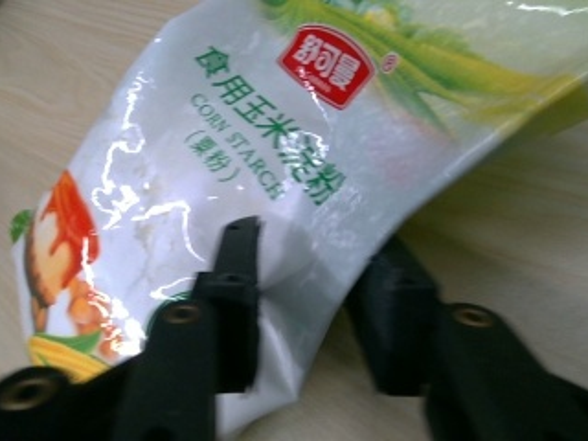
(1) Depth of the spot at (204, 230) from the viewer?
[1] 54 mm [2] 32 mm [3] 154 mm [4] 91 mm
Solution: 4
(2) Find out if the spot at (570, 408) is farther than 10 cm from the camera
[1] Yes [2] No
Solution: 2
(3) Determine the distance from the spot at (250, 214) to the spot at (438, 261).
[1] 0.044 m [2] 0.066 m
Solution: 2
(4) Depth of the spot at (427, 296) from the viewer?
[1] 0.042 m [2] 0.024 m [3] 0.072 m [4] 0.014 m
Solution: 3
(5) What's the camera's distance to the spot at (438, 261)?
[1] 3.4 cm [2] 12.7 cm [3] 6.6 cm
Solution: 2
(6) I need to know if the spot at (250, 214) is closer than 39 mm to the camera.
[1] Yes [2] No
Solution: 2
